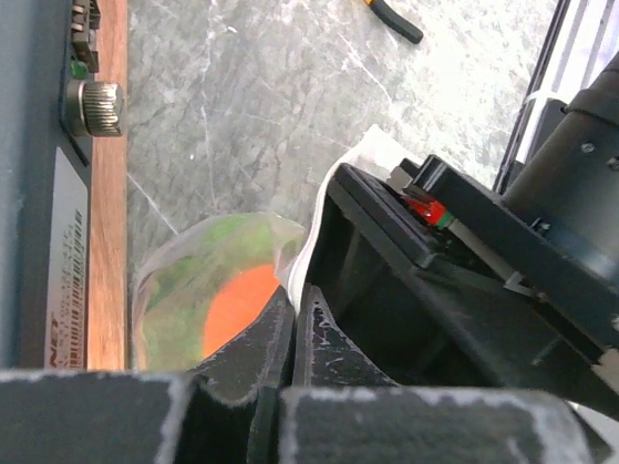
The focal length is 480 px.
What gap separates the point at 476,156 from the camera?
1.466ft

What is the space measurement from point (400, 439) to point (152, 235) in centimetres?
36.8

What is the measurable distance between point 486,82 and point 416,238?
40.7cm

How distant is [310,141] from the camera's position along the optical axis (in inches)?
16.53

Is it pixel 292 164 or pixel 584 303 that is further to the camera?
pixel 292 164

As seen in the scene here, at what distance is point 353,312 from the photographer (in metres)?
0.149

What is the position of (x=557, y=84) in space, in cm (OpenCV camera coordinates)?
(25.5, -15.2, 48.4)

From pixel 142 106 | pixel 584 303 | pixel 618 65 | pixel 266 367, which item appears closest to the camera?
pixel 266 367

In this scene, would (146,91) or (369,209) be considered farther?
(146,91)

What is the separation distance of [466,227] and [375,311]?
3.6 centimetres

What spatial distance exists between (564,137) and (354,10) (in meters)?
0.383

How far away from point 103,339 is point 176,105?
0.197 metres

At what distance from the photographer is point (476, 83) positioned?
1.535 ft

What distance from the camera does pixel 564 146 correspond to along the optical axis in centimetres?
13.0

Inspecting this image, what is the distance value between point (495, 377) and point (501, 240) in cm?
4.3

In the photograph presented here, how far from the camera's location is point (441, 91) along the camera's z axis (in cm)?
45.8

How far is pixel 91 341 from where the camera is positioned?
33.7 cm

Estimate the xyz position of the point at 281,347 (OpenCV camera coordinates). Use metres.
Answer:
(-0.005, 0.023, 0.094)

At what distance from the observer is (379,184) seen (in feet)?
0.497

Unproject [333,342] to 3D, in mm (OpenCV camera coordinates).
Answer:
(5, 22, 95)

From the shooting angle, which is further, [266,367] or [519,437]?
[266,367]

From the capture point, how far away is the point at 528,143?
45.7 cm

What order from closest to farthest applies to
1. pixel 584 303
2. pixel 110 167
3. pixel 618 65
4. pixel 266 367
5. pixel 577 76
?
pixel 266 367 < pixel 584 303 < pixel 618 65 < pixel 110 167 < pixel 577 76
